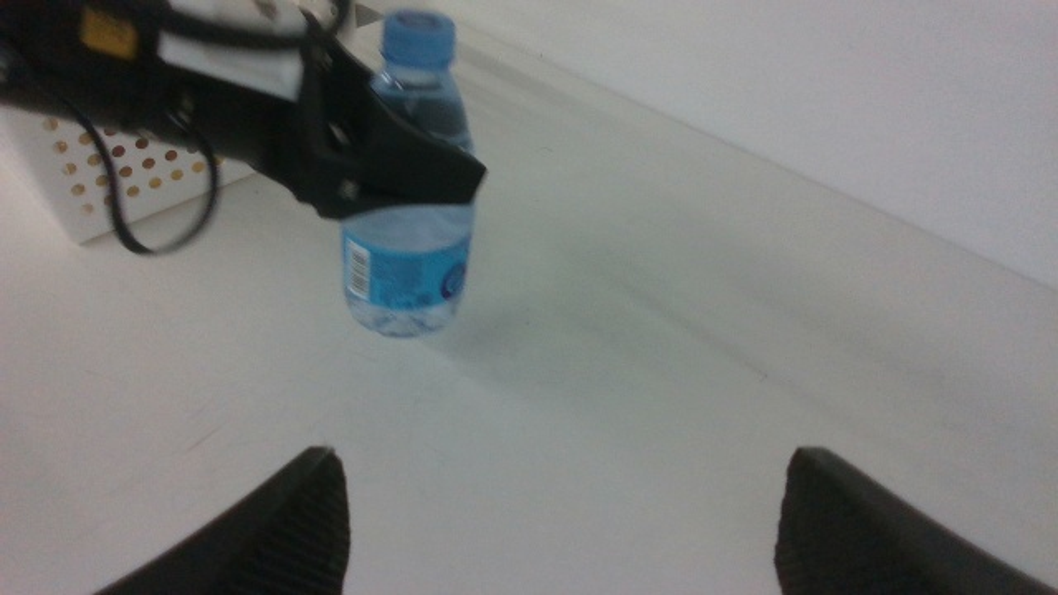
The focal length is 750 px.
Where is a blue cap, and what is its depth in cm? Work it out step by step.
Location: (417, 30)
Opposite edges: (382, 39), (453, 39)
Apparent size = 453 - 382 = 71 px
True size ≈ 2.9 cm
Distance from the camera = focal length × true size / apparent size = 750 × 2.9 / 71 = 30.6 cm
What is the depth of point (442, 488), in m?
0.386
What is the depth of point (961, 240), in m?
0.550
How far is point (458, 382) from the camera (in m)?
0.438
